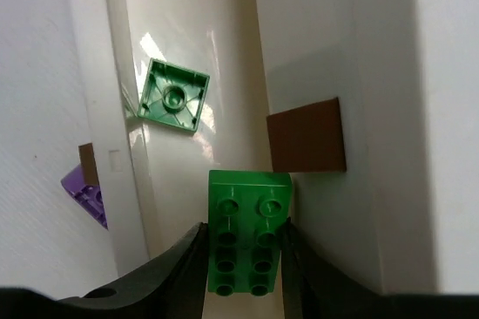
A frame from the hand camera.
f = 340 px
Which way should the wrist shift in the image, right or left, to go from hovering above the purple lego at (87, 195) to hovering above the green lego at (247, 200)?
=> right
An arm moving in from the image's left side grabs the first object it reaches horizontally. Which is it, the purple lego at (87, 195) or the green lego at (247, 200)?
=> the purple lego
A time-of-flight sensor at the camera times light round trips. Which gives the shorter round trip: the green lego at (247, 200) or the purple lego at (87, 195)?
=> the green lego
